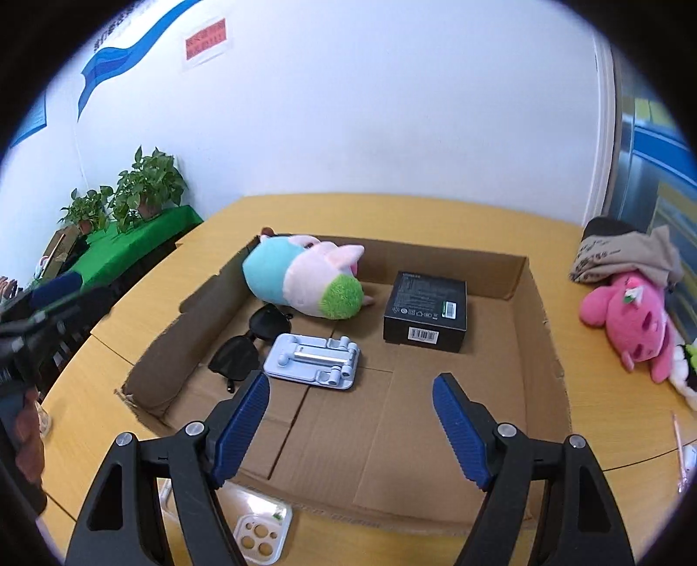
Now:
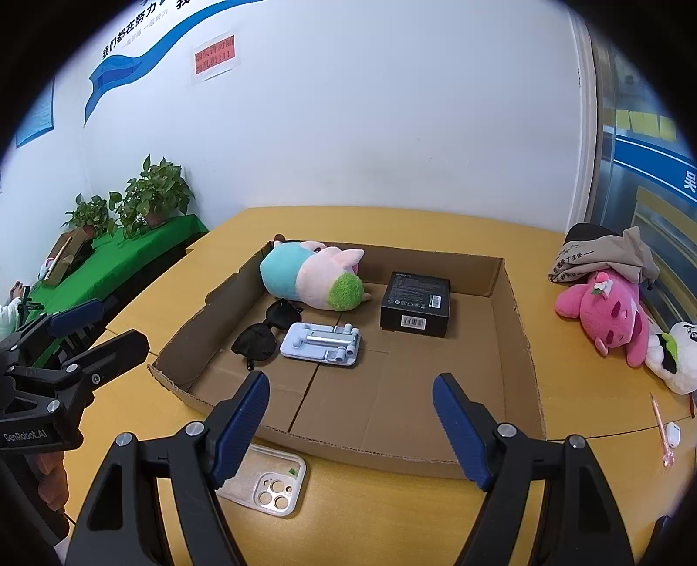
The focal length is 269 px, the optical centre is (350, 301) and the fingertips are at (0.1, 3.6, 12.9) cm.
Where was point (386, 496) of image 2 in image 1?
[384, 547]
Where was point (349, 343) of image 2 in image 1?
[345, 363]
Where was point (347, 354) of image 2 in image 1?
[343, 376]
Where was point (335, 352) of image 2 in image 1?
[328, 373]
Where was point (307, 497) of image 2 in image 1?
[294, 547]
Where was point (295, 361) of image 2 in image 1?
[281, 382]
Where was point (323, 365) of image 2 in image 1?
[313, 388]
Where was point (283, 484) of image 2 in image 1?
[266, 529]
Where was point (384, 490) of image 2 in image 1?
[382, 541]
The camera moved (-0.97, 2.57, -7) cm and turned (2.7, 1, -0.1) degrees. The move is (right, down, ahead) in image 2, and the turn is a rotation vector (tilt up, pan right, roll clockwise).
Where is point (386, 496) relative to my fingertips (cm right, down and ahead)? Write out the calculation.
Same point in image 1: (384, 547)
Lens distortion: too large to triangulate
Depth by eye ≈ 22.0 cm
Right of the camera ≈ 3.7 cm
Down from the camera ≈ 20.1 cm
Offset = (right, down, depth) − fingertips = (3.7, 20.1, 22.0) − (0.1, 3.6, 12.9) = (3.6, 16.5, 9.1) cm
Between the fingers? no
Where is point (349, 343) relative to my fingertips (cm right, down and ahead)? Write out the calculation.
Same point in image 1: (345, 363)
Lens distortion: small
Without the rotation = (345, 363) rotated by (-2.7, -1, 0.1) degrees = (340, 377)
Shift in y = 377 − 343 = 34 px
Pixels from centre = 377 − 301 = 76 px
Depth = (focal length × move down − pixels from centre × move ahead) / shift = (269 × 2.57 − 76 × (-7)) / 34 = (691.33 − (-532)) / 34 = 1223.33 / 34 = 36.0 cm
Right of the camera = (x − centre x) × depth / focal length = (349 − 350) × 36.0 / 269 = -0.1 cm
Down from the camera = (y − centre y) × depth / focal length = (343 − 301) × 36.0 / 269 = 5.6 cm
Offset = (right, down, depth) − fingertips = (-0.1, 5.6, 36.0) − (0.1, 3.6, 12.9) = (-0.2, 2.0, 23.1) cm
Between the fingers? no
